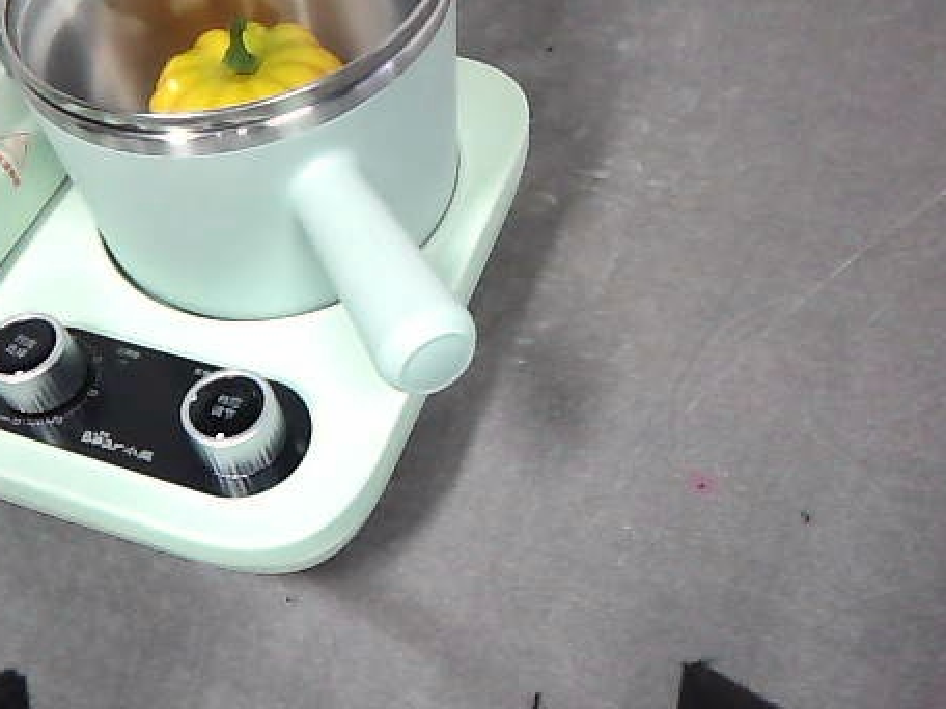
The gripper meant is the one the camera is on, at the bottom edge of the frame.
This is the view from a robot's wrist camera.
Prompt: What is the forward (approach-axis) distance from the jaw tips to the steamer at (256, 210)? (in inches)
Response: That'd be 8.6 inches.

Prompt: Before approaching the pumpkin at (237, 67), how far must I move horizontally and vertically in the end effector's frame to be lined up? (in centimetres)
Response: Go 4.4 centimetres left and 8.7 centimetres up.

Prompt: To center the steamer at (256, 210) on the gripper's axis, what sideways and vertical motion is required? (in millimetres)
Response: You'd move 33 millimetres left and 41 millimetres up.

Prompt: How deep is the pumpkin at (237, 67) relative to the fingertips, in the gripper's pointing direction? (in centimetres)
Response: Around 28.7 centimetres forward.

